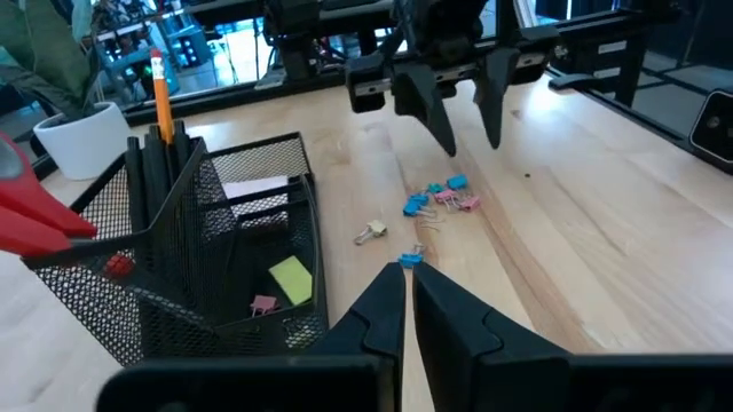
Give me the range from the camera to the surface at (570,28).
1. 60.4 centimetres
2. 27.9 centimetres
1
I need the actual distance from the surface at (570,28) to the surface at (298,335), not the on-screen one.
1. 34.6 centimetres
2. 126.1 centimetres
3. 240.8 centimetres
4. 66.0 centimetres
4
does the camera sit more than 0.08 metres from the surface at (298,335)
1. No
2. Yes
2
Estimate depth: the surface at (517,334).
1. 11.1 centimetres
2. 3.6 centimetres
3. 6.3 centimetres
3
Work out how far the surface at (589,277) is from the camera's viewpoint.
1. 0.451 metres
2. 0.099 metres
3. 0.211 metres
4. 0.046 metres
3
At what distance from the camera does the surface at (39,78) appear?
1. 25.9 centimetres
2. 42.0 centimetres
2
